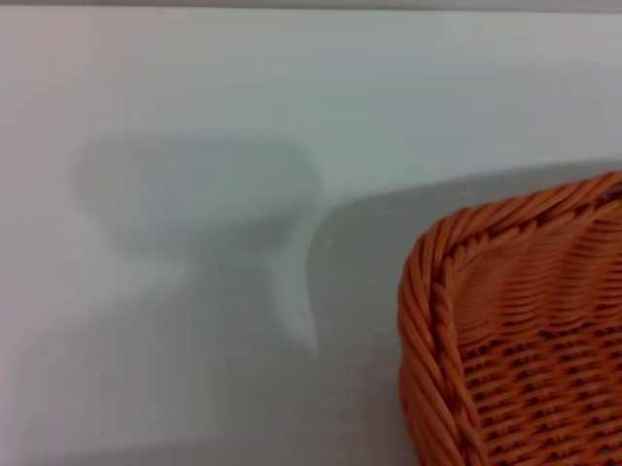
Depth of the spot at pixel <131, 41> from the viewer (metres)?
0.35 m
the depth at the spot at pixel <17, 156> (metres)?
0.32 m
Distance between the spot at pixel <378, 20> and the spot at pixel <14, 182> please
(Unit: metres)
0.23 m
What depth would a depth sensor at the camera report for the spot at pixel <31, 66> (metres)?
0.33 m
